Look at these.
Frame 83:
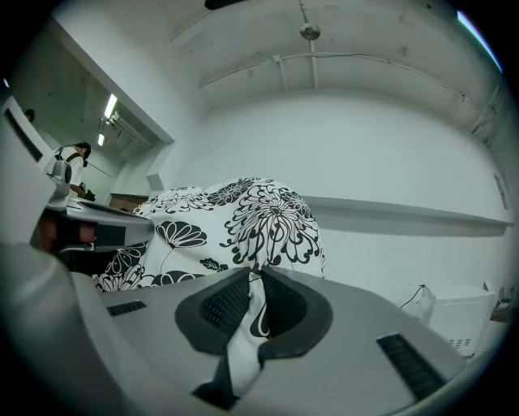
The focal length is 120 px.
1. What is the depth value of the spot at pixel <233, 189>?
Approximately 0.187 m
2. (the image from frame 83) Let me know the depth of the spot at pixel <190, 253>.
Approximately 0.119 m
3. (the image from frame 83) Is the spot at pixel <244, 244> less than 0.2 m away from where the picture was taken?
Yes
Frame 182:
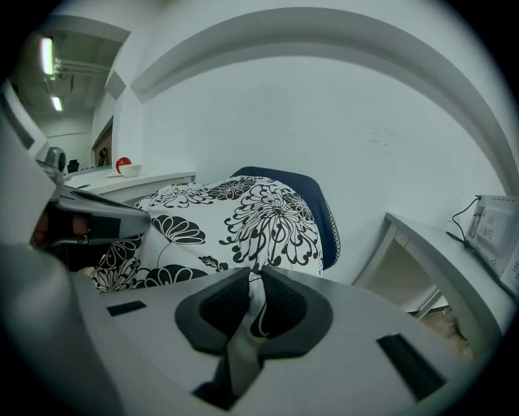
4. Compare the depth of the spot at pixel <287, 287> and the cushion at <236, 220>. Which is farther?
The cushion at <236, 220>
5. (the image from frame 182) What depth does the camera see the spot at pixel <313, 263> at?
Approximately 0.123 m
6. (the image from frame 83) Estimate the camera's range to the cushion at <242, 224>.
Approximately 0.136 m
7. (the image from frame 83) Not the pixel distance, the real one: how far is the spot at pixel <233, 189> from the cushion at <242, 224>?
Approximately 0.073 m
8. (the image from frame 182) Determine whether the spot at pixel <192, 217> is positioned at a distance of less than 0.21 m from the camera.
Yes
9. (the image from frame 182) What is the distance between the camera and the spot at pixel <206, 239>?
Approximately 0.129 m
